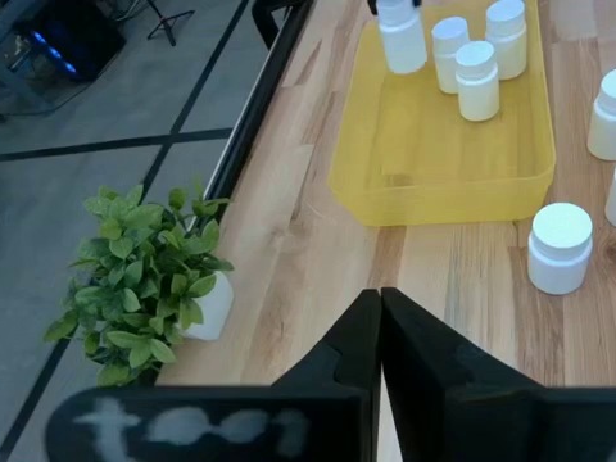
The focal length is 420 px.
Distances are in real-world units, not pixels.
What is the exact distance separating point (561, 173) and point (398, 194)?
15.1 centimetres

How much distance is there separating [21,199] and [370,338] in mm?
2786

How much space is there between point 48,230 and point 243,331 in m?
2.07

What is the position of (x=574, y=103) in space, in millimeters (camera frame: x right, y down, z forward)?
(262, -126, 385)

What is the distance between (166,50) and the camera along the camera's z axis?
2.69 m

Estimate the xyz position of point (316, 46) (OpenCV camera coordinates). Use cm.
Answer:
(1.4, -27.4, 62.1)

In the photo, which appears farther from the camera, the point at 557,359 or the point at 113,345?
the point at 113,345

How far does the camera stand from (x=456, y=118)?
0.44 m

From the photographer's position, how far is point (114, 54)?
9.465 ft

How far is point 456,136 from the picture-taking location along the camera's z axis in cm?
42.4

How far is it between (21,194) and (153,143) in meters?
0.86

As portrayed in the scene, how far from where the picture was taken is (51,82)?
311.9 centimetres

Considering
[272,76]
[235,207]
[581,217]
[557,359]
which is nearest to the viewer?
[581,217]

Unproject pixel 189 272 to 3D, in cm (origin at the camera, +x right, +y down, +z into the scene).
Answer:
(-9.5, 3.4, 34.5)

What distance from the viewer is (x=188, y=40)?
2.65 metres

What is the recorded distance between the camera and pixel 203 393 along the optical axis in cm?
3.5

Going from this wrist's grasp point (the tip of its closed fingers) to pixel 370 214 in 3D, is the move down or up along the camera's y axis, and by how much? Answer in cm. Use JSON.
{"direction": "up", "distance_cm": 3.5}

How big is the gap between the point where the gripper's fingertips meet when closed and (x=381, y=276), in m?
0.27

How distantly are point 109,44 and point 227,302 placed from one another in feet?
9.84

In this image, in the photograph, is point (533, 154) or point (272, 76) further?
point (272, 76)

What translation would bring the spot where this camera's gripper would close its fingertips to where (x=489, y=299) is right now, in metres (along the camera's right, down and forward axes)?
(0.126, 0.035, 0.214)

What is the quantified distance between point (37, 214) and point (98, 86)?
102.2cm

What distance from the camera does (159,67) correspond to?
8.534 ft

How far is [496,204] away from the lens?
331mm

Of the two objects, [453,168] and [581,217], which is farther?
[453,168]

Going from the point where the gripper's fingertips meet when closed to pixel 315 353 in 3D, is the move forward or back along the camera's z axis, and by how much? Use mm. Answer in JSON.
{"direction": "back", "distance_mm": 39}

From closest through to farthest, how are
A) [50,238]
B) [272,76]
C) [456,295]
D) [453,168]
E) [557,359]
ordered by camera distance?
[557,359]
[456,295]
[453,168]
[272,76]
[50,238]
